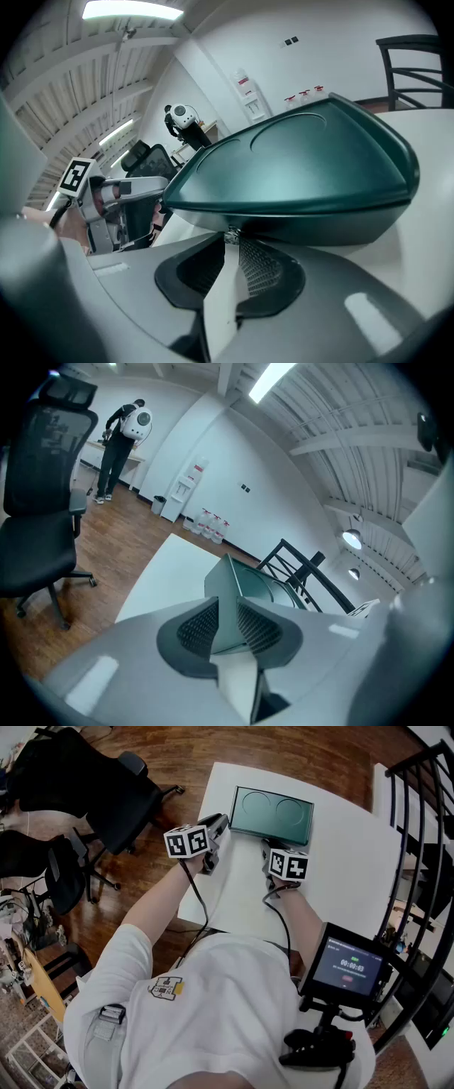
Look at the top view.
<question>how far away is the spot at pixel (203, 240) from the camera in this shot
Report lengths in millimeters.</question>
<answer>approx. 89 mm</answer>
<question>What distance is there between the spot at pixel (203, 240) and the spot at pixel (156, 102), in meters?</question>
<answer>approx. 4.079 m</answer>
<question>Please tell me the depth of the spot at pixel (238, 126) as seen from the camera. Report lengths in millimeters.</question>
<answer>approx. 2207 mm</answer>
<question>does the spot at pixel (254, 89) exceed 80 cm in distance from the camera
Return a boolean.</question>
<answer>true</answer>
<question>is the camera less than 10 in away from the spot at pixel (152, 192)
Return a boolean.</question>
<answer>true</answer>
